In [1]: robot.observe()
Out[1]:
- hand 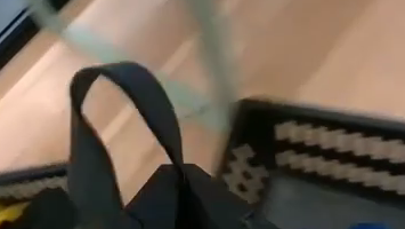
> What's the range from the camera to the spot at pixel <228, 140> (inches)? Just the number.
7
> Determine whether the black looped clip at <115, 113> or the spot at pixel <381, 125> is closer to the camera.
spot at pixel <381, 125>
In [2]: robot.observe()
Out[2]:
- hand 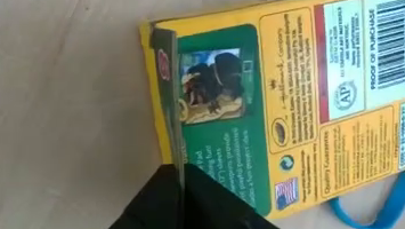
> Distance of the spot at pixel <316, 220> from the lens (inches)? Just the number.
6
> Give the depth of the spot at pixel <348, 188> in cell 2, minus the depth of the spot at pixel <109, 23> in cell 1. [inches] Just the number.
-7
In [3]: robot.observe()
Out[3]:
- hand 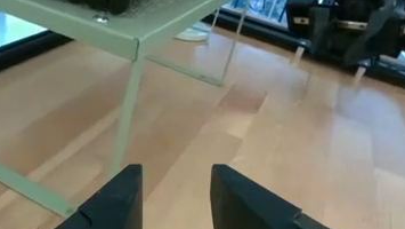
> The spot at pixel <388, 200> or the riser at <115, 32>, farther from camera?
spot at pixel <388, 200>
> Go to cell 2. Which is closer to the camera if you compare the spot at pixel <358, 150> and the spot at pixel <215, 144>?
spot at pixel <215, 144>
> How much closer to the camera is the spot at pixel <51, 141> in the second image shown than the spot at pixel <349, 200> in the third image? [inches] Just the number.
11
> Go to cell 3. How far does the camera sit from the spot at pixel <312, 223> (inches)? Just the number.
3
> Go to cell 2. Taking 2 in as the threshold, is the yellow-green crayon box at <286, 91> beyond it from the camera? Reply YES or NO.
YES
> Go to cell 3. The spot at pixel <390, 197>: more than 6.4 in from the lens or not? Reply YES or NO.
YES
